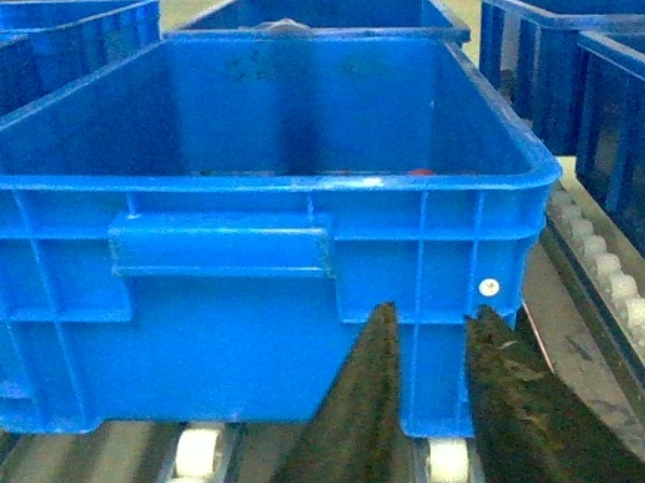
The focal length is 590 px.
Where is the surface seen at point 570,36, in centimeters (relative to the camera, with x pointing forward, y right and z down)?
(64.3, 28.0, -23.3)

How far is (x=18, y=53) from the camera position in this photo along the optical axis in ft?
2.196

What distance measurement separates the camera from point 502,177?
260mm

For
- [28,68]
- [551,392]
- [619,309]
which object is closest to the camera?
[551,392]

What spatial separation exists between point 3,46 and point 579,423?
0.715 m

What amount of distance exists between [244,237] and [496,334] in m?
0.187

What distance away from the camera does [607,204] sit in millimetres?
572

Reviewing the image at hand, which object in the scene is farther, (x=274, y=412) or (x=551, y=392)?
(x=274, y=412)

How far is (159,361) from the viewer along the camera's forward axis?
0.317m

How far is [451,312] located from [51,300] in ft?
0.651

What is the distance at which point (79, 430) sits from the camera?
33.9cm

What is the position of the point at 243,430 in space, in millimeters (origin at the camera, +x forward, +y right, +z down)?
(369, -48, 117)

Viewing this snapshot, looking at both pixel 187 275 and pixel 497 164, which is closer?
pixel 187 275

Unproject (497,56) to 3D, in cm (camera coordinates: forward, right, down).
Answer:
(89.0, 27.1, -28.7)

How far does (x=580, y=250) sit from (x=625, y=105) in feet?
0.461

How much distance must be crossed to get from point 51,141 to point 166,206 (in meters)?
0.178

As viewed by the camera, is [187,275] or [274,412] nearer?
[187,275]

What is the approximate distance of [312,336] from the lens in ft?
0.986

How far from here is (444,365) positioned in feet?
0.993

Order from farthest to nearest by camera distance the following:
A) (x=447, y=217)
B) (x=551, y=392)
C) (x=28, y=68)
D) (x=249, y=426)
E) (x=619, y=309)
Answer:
(x=28, y=68) → (x=619, y=309) → (x=249, y=426) → (x=447, y=217) → (x=551, y=392)

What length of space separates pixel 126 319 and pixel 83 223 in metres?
0.053

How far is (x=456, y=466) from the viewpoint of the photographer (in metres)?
0.328

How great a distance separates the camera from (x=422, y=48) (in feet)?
2.049
